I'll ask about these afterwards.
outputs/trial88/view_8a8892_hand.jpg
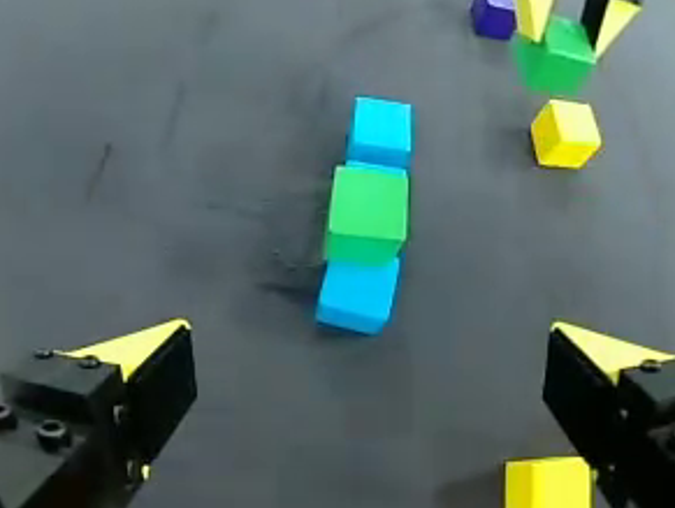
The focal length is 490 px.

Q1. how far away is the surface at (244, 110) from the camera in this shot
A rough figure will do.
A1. about 27 cm

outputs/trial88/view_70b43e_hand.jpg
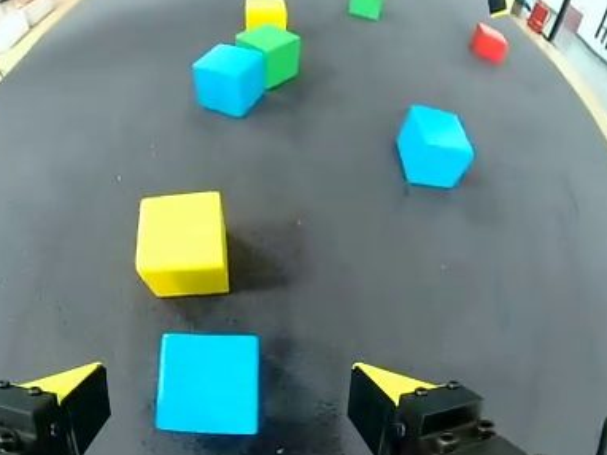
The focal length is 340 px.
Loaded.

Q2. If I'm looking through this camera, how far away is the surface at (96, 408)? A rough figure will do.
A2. about 8 cm

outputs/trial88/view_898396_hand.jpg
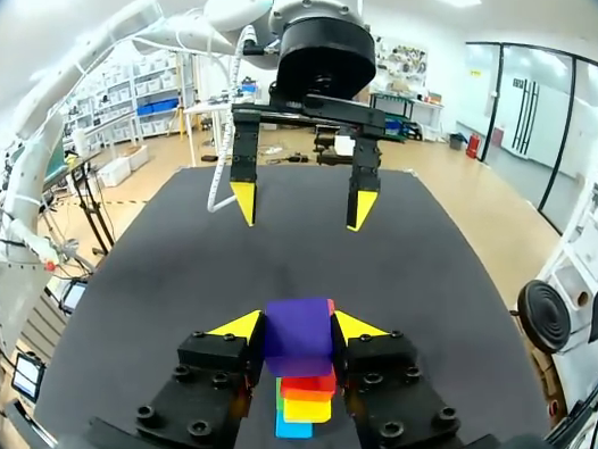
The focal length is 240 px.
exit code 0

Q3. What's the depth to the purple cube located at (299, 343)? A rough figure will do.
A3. about 9 cm

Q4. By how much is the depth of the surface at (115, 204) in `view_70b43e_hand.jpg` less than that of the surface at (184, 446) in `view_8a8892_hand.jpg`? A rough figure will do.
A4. 6 cm

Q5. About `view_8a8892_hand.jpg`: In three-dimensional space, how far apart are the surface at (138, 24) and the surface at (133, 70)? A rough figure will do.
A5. about 4 cm

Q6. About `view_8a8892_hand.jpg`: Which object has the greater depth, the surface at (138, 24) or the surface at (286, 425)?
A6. the surface at (138, 24)

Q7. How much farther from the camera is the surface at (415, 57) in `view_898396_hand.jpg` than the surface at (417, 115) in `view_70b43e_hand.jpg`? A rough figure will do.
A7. 302 cm

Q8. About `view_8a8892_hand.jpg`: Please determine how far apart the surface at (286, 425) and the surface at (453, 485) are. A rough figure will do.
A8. about 8 cm

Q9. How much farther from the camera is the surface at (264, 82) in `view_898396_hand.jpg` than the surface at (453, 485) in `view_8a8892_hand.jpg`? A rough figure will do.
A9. 327 cm

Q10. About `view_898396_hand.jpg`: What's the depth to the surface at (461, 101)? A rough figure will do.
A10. about 352 cm

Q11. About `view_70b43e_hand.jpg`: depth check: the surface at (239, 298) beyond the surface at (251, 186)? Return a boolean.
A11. false

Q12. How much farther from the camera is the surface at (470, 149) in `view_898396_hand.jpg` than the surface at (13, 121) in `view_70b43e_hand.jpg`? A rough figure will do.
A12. 322 cm

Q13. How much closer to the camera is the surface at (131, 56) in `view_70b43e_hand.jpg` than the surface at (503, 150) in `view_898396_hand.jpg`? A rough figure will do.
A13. 262 cm

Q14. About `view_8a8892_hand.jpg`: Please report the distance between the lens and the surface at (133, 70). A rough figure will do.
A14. about 27 cm

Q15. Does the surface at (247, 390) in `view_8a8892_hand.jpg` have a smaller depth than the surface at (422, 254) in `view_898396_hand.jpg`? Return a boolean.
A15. true

